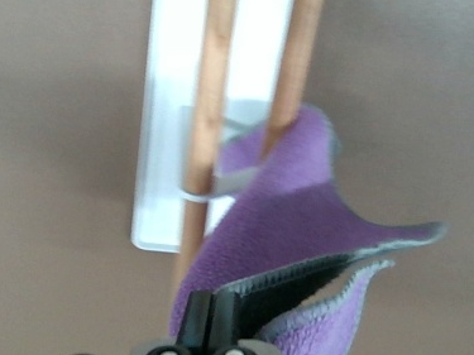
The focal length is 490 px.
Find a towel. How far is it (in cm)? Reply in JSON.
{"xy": [288, 236], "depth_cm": 19.9}
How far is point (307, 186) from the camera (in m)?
0.226
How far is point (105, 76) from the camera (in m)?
0.345
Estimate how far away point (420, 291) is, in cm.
45.0
